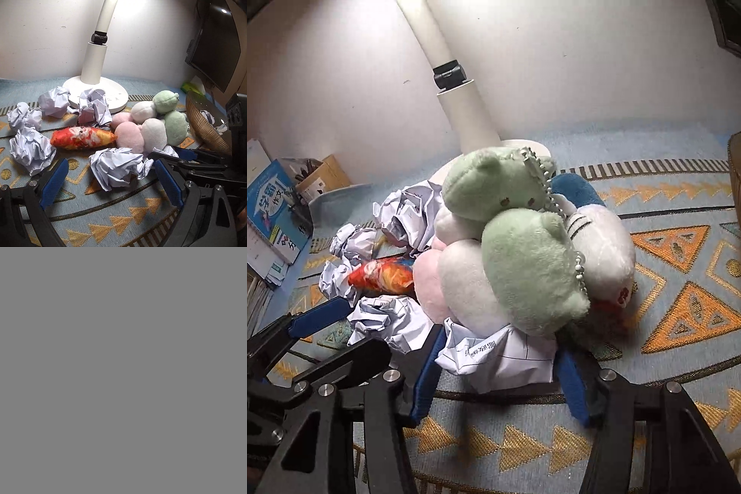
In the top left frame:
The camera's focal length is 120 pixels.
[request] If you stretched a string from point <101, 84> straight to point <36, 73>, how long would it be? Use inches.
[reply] 7.2 in
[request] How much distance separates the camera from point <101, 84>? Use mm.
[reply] 277 mm
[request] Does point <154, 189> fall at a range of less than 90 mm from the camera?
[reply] nope
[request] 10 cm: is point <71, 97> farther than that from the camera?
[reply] yep
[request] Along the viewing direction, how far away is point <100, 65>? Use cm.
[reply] 24.1 cm
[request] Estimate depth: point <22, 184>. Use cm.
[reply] 8.5 cm
